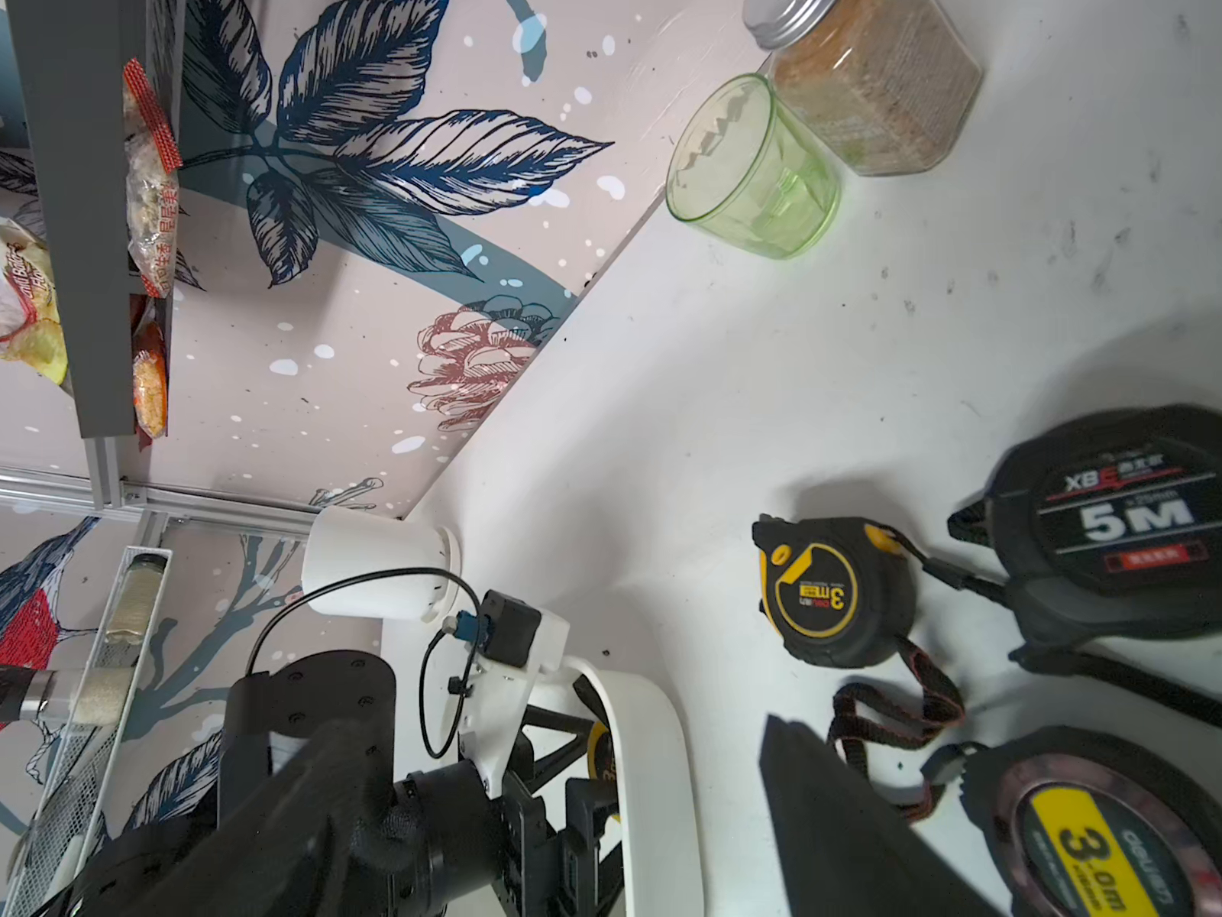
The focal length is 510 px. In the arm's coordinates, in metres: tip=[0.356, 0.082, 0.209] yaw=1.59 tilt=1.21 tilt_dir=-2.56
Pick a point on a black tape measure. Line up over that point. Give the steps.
Black tape measure: pixel (1103, 829)
Where the gripper would land: (989, 736)
Gap right in the picture ≈ 0.033 m
Gap up in the picture ≈ -0.022 m
Picture right, in the arm's axes = (cos(yaw), sin(yaw)) = (cos(1.59), sin(1.59)) = (-0.019, 1.000)
Picture up, in the arm's axes = (-sin(yaw), cos(yaw)) = (-1.000, -0.019)
Move = gap right * picture right + gap up * picture up = 0.033 * (-0.019, 1.000) + (-0.022) * (-1.000, -0.019) = (0.021, 0.033) m
Goal = tip + move = (0.356, 0.082) + (0.021, 0.033) = (0.377, 0.115) m
Length of the move = sqrt(0.021^2 + 0.033^2) = 0.039 m
Already lined up (within 0.02 m)? 0.039 >= 0.02, so no
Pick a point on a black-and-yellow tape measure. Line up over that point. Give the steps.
Black-and-yellow tape measure: pixel (838, 603)
Where the gripper would land: (989, 736)
Gap right in the picture ≈ -0.029 m
Gap up in the picture ≈ 0.048 m
Picture right, in the arm's axes = (cos(yaw), sin(yaw)) = (cos(1.59), sin(1.59)) = (-0.019, 1.000)
Picture up, in the arm's axes = (-sin(yaw), cos(yaw)) = (-1.000, -0.019)
Move = gap right * picture right + gap up * picture up = -0.029 * (-0.019, 1.000) + 0.048 * (-1.000, -0.019) = (-0.047, -0.030) m
Goal = tip + move = (0.356, 0.082) + (-0.047, -0.030) = (0.309, 0.052) m
Length of the move = sqrt((-0.047)^2 + (-0.030)^2) = 0.056 m
Already lined up (within 0.02 m)? 0.056 >= 0.02, so no
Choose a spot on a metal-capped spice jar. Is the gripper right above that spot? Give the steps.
Metal-capped spice jar: pixel (874, 71)
Where the gripper would land: (989, 736)
Gap right in the picture ≈ 0.058 m (as if seen from straight overhead; perspective puts the point's pixel left of the landing spot)
Gap up in the picture ≈ 0.234 m
Picture right, in the arm's axes = (cos(yaw), sin(yaw)) = (cos(1.59), sin(1.59)) = (-0.019, 1.000)
Picture up, in the arm's axes = (-sin(yaw), cos(yaw)) = (-1.000, -0.019)
Move = gap right * picture right + gap up * picture up = 0.058 * (-0.019, 1.000) + 0.234 * (-1.000, -0.019) = (-0.235, 0.054) m
Goal = tip + move = (0.356, 0.082) + (-0.235, 0.054) = (0.121, 0.136) m
Length of the move = sqrt((-0.235)^2 + 0.054^2) = 0.241 m
Lined up (within 0.02 m)? 0.241 >= 0.02, so no
